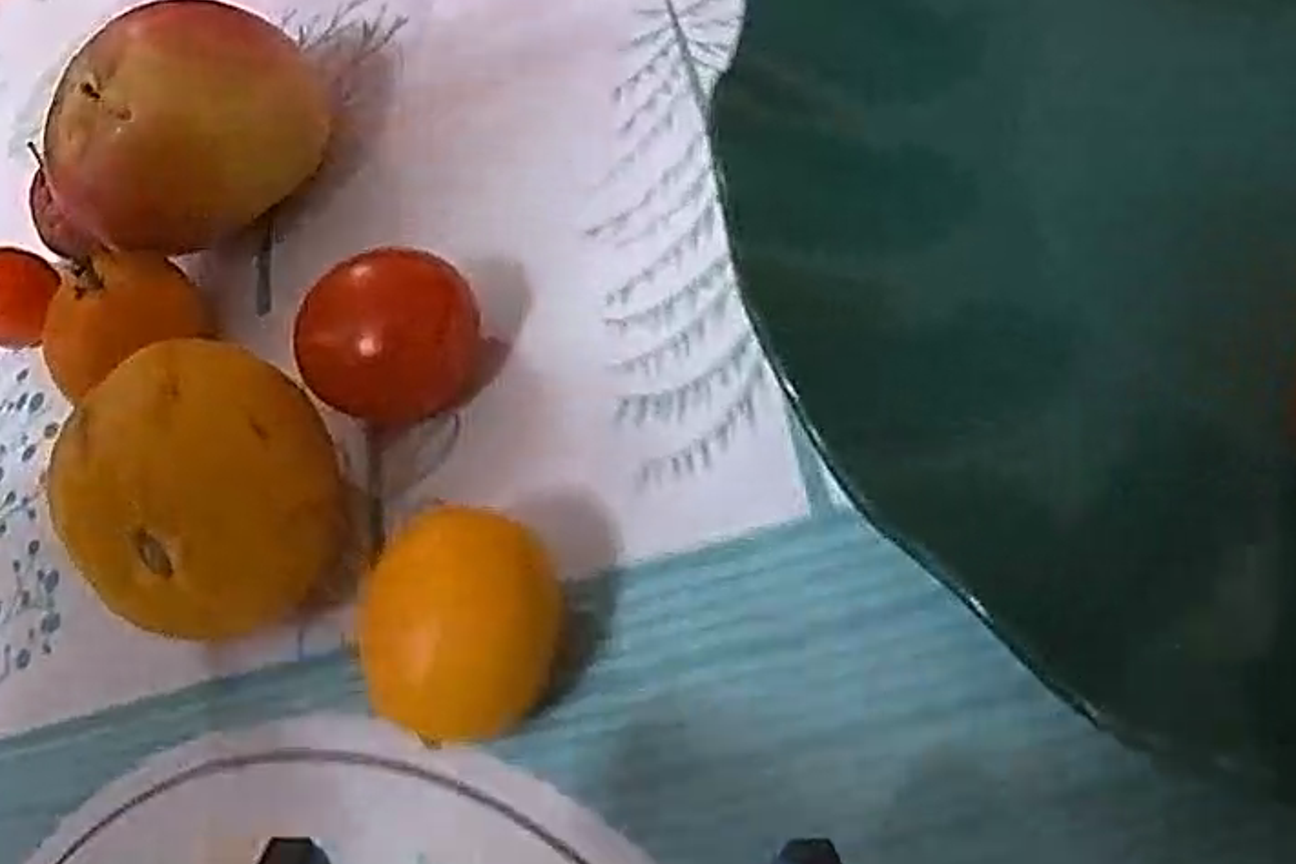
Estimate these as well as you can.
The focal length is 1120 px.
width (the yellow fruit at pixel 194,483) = 5.1 cm.
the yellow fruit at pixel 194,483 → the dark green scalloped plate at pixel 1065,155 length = 15.9 cm.
